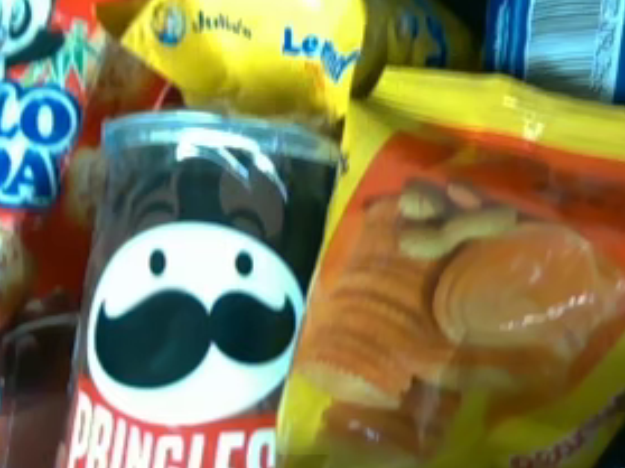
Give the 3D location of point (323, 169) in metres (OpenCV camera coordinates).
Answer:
(0.002, -0.011, 0.128)

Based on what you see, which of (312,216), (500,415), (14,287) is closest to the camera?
(500,415)

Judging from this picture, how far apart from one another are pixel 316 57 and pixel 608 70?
0.051 metres

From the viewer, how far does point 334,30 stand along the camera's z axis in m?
0.138

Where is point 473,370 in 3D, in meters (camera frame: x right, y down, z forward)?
(0.022, 0.019, 0.100)

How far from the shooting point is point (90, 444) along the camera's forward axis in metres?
0.125

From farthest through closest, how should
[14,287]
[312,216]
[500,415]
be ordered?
[14,287] → [312,216] → [500,415]

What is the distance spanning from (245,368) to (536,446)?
0.152 feet

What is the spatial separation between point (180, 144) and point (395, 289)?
1.94 inches

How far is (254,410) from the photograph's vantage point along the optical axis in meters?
0.119

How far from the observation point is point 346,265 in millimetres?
107

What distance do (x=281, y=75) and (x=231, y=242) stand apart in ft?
0.128

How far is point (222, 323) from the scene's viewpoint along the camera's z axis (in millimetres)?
121

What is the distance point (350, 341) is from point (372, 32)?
6.3 cm

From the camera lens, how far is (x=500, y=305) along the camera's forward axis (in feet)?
0.329

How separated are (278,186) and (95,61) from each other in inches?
2.24

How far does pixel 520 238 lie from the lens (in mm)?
103

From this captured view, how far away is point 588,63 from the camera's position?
132 millimetres

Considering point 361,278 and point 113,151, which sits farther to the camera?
point 113,151

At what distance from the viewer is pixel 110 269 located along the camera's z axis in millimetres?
130

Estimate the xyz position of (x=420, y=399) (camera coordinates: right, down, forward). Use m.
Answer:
(0.014, 0.023, 0.100)

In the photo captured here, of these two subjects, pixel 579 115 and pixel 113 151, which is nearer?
pixel 579 115

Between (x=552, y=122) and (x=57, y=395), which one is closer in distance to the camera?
(x=552, y=122)
